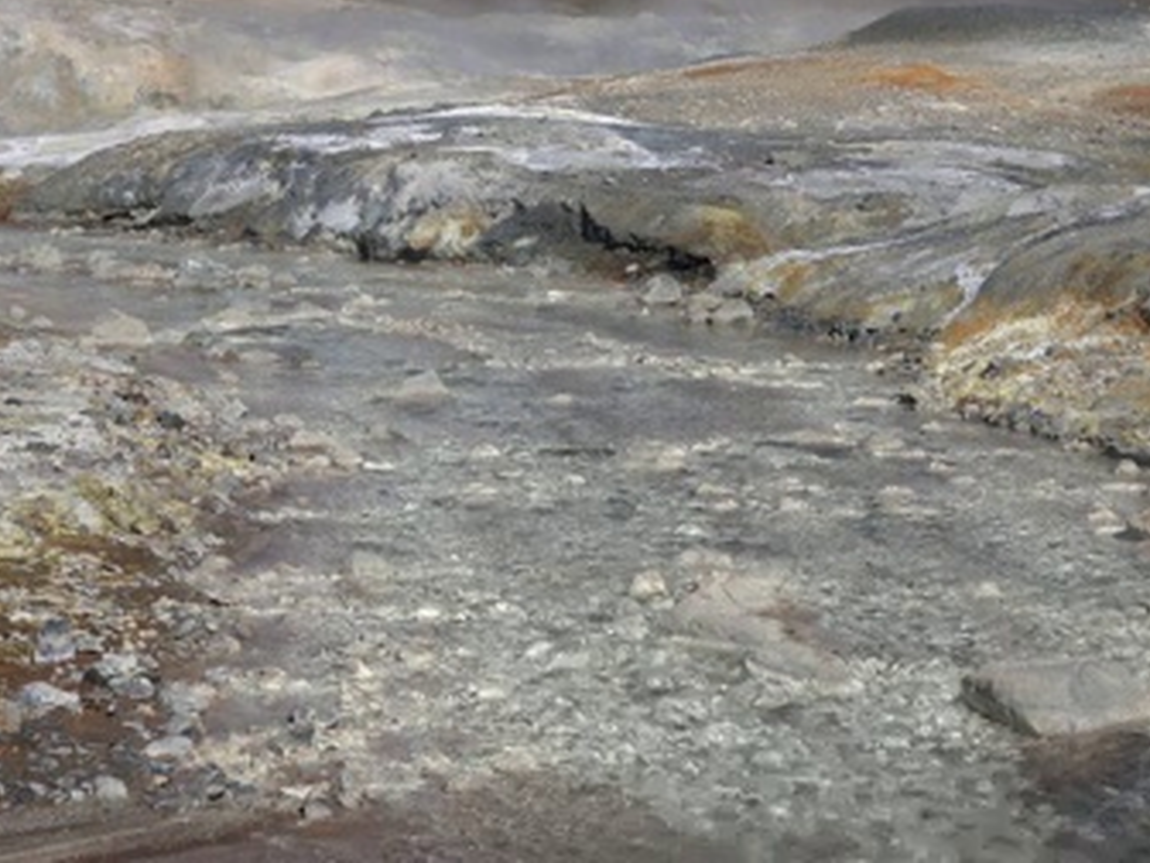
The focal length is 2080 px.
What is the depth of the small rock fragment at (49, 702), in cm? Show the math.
Opposite edges: (18, 702), (79, 694)
Real span: about 21.9 cm
Span in the image = sqrt((79 - 18)^2 + (702 - 694)^2) = 62 px
Distance from the camera = focal length * real span / span in the image = 2080 * 21.9 / 62 = 734.7 cm
